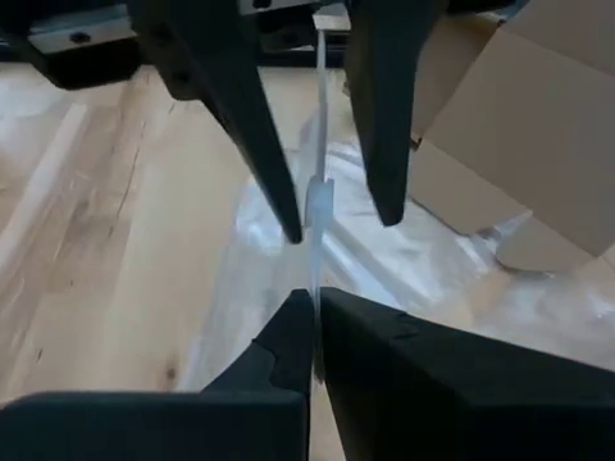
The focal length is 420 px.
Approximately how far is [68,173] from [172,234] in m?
0.11

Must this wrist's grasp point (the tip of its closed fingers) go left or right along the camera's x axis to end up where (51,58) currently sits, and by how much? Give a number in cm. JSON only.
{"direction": "left", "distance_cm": 8.9}

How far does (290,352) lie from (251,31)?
9.5 cm

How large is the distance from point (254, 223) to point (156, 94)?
0.22 m

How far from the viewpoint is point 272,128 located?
0.12m

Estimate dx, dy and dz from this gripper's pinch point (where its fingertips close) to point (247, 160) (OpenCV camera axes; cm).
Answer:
(-1.9, -4.0, 1.4)

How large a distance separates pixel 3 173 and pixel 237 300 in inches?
8.88

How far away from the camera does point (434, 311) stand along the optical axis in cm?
26.7

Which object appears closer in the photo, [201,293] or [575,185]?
[201,293]

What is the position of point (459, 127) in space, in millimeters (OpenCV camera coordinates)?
(119, -81, 338)

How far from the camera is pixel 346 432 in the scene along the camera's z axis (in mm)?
79

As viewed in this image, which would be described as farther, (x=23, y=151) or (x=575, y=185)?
(x=23, y=151)

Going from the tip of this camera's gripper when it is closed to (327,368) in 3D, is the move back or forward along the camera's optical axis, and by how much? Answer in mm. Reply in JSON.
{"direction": "back", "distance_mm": 17}

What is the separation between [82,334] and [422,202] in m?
0.26

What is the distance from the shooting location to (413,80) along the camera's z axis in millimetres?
123

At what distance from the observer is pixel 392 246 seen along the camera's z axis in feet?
0.99

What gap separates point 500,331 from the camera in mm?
262

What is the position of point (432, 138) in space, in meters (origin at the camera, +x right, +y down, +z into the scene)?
(0.102, -0.075, 0.351)

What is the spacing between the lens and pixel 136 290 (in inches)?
9.84

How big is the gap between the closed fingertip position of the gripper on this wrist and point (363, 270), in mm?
178

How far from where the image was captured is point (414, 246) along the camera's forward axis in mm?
306

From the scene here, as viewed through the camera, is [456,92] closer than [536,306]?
No

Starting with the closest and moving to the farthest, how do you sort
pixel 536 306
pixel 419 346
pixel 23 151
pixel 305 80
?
pixel 419 346 → pixel 536 306 → pixel 23 151 → pixel 305 80

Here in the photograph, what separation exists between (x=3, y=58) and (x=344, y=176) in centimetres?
40.8

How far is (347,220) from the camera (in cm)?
31.6

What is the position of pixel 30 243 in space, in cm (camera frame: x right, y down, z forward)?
(-18.8, 0.9, 26.4)

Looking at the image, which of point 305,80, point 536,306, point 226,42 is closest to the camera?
point 226,42
